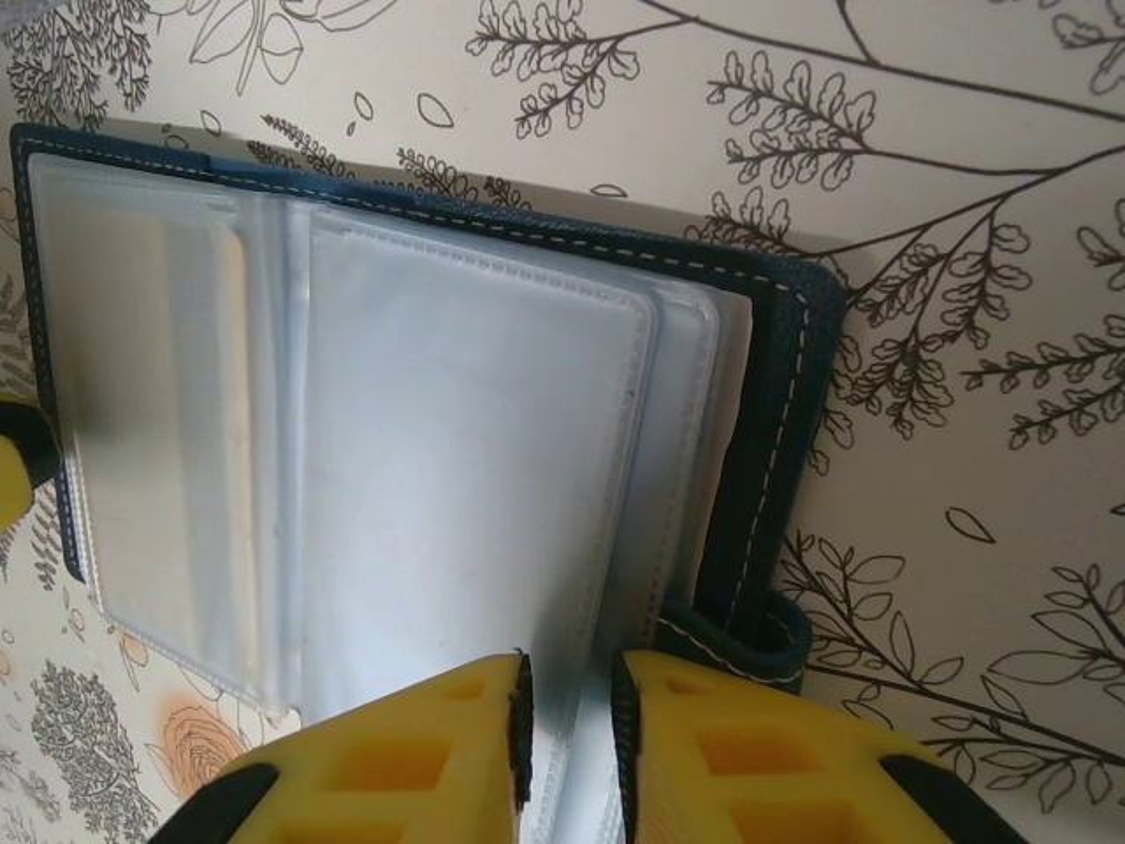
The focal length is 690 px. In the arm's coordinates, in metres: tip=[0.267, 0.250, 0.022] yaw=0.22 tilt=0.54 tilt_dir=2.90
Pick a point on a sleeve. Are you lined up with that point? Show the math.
Sleeve: pixel (459, 458)
Spot straight below the gripper: (576, 683)
Gap right in the picture ~ -0.017 m
Gap up in the picture ~ 0.030 m
Picture right, in the arm's axes = (cos(yaw), sin(yaw)) = (cos(0.22), sin(0.22)) = (0.976, 0.218)
Picture up, in the arm's axes = (-sin(yaw), cos(yaw)) = (-0.218, 0.976)
Move = gap right * picture right + gap up * picture up = -0.017 * (0.976, 0.218) + 0.030 * (-0.218, 0.976) = (-0.023, 0.026) m
Target = tip + move = (0.267, 0.250) + (-0.023, 0.026) = (0.244, 0.276) m
Distance to move = sqrt((-0.023)**2 + 0.026**2) = 0.035 m
Lined up (within 0.02 m)? 0.035 >= 0.02, so no
